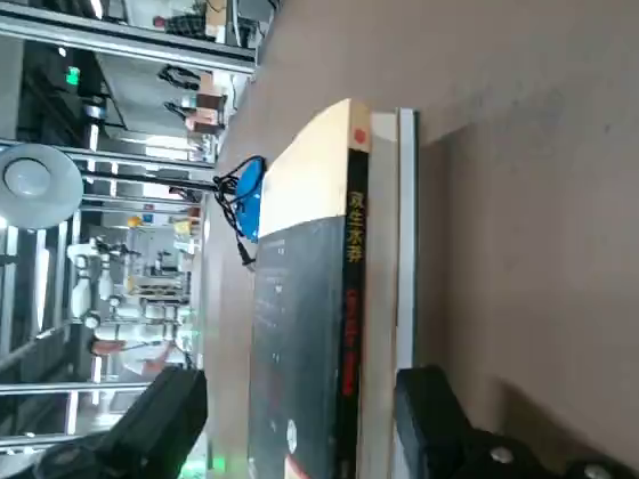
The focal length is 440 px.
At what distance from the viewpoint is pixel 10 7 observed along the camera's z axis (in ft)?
2.397

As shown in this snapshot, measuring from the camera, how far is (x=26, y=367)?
4802mm

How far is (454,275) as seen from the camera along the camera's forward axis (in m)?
0.192

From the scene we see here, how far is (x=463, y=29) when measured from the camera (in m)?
0.197

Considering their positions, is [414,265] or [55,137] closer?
[414,265]

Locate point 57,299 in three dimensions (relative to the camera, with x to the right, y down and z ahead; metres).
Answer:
(-2.275, 0.521, 3.875)

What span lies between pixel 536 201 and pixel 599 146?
0.028 m

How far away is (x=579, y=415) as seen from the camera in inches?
5.01

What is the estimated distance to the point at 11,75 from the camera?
15.421 ft

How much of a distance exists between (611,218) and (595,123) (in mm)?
29

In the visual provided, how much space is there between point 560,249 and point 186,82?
301.6cm

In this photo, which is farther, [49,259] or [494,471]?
[49,259]

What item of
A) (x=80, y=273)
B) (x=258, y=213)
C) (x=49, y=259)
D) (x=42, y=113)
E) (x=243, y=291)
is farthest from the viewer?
(x=42, y=113)

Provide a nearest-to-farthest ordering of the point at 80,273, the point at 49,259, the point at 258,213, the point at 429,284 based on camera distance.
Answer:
the point at 429,284, the point at 258,213, the point at 80,273, the point at 49,259

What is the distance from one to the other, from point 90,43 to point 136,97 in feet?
17.935

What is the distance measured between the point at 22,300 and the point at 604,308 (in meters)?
4.484

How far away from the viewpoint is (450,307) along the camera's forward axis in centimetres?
19.4

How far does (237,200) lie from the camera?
706mm

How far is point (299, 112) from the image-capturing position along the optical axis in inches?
19.41

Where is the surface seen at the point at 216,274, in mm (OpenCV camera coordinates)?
(-342, 116, 1479)

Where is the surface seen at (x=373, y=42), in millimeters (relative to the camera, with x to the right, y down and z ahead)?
(37, -134, 298)

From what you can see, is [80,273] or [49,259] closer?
[80,273]

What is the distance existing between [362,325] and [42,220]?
0.569 meters
